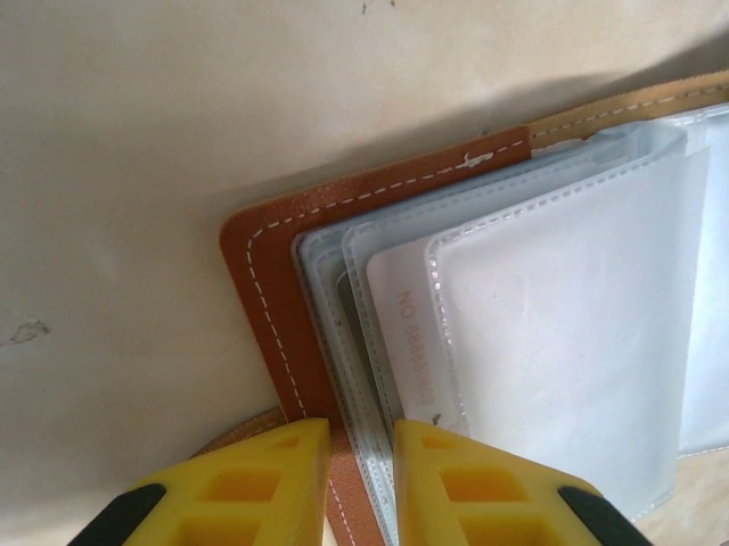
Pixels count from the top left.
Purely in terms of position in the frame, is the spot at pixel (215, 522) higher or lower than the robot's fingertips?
Lower
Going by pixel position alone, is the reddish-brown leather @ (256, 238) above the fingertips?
Yes
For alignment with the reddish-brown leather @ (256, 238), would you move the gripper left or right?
Left
